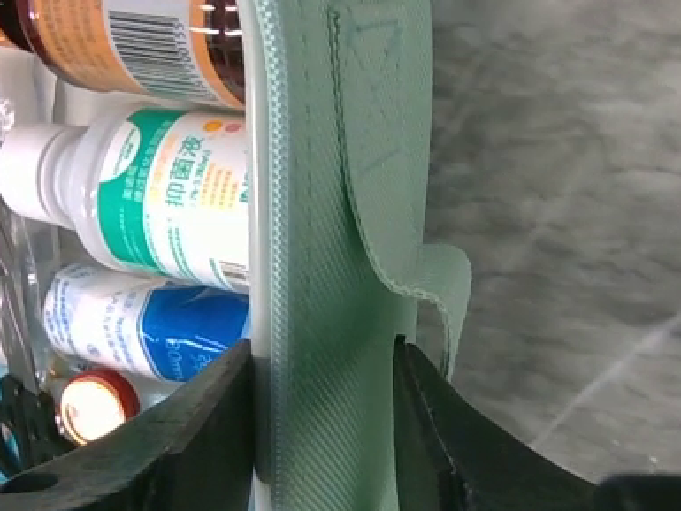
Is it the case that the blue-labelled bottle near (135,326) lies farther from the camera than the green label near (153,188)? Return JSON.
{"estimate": true}
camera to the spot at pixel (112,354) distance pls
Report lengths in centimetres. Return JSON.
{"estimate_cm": 20.4}
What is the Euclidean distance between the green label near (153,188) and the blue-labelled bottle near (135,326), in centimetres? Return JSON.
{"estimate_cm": 4.8}
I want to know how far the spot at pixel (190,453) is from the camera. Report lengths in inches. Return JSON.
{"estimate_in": 3.5}
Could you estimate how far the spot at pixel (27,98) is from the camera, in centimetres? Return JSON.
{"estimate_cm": 20.2}
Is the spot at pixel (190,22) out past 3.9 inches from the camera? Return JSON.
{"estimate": true}
